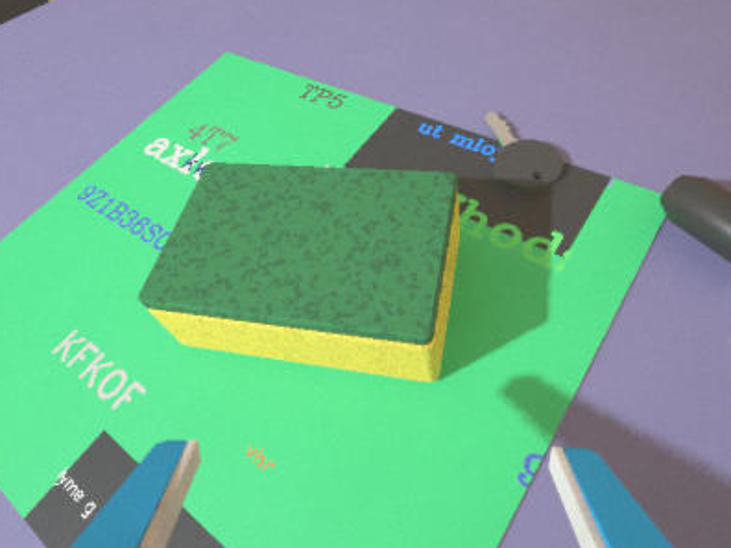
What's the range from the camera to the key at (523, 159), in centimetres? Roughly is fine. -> 22
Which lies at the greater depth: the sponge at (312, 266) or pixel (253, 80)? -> pixel (253, 80)
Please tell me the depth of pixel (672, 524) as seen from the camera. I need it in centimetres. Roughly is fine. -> 15
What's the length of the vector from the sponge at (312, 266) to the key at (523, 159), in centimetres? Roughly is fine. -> 11
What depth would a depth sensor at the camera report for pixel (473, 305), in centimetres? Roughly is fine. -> 19
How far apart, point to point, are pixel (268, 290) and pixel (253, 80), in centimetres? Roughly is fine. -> 17
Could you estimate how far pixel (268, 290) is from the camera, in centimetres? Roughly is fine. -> 17
